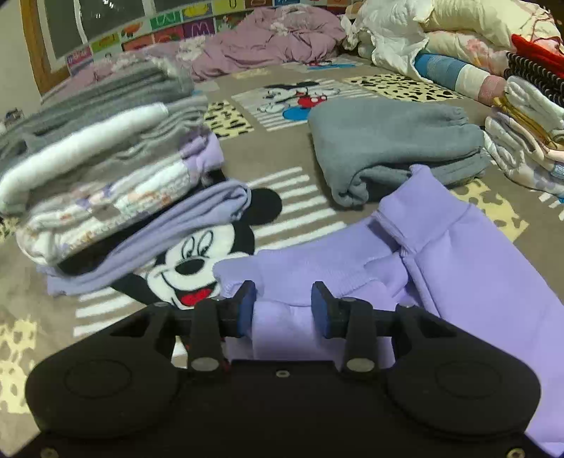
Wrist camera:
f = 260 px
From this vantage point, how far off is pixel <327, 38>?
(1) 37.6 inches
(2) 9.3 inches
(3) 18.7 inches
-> (1)
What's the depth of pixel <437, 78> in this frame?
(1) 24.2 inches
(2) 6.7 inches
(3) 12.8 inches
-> (1)
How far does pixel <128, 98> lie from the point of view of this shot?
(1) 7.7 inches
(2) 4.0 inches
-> (1)
